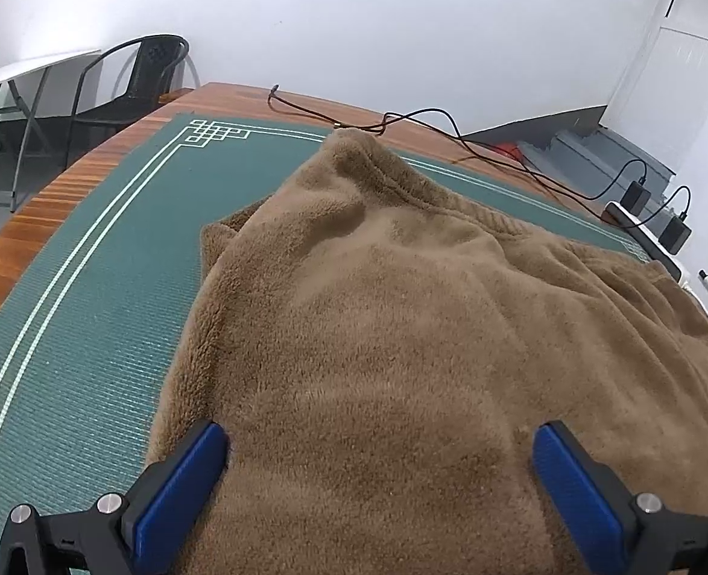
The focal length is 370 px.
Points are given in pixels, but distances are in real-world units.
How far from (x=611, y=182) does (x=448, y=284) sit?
6.024 feet

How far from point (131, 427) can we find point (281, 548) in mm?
84

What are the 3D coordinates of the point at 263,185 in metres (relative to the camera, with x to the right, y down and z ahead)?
(-0.074, -0.084, 0.289)

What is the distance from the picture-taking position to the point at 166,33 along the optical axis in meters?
1.40

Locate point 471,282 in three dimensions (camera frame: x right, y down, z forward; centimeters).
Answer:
(5.4, -0.3, 16.4)

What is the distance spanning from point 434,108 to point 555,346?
1956 millimetres

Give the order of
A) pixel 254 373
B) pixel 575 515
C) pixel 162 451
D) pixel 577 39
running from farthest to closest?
1. pixel 577 39
2. pixel 254 373
3. pixel 162 451
4. pixel 575 515

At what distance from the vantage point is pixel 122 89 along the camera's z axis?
4.969 ft

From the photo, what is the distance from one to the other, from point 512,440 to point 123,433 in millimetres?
142

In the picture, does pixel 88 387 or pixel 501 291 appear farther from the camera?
pixel 501 291

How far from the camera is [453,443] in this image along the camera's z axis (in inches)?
3.85

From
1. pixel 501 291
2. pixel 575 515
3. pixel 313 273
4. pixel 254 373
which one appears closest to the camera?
pixel 575 515

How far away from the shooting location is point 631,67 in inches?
58.39

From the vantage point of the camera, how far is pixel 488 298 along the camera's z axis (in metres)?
0.16

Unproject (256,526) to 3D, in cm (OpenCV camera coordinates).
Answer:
(-2.6, 5.9, 7.6)

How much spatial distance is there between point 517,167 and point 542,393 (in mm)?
608

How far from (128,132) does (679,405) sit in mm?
538

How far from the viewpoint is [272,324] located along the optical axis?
0.12 m

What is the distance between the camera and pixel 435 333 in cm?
13.0

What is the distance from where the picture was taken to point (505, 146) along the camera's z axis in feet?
6.21

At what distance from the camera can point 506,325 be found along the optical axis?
153 millimetres

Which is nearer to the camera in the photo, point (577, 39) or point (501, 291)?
point (501, 291)

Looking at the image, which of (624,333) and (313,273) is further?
(624,333)
